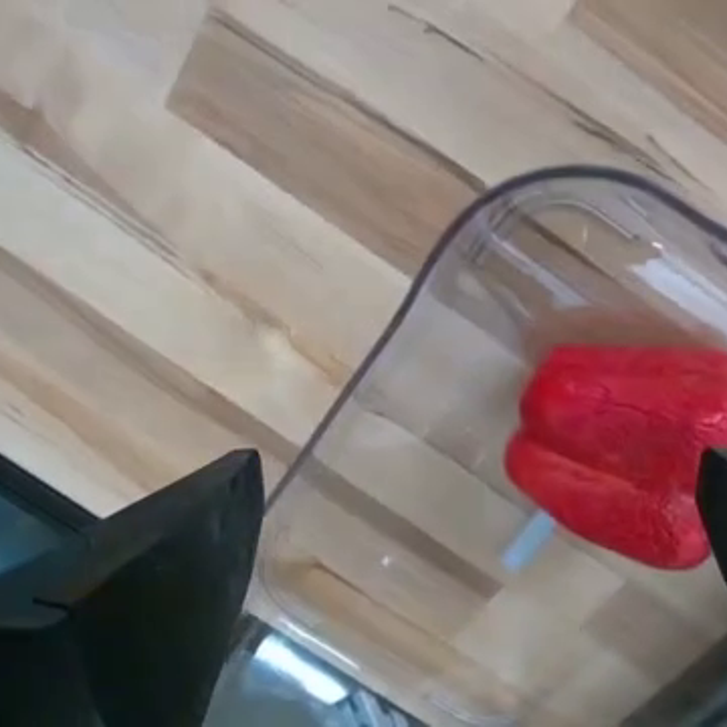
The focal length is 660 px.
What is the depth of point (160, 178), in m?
0.25
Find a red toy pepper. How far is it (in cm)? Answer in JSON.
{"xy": [629, 410], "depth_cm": 20.0}
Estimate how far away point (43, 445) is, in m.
0.30
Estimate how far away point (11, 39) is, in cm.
23.5
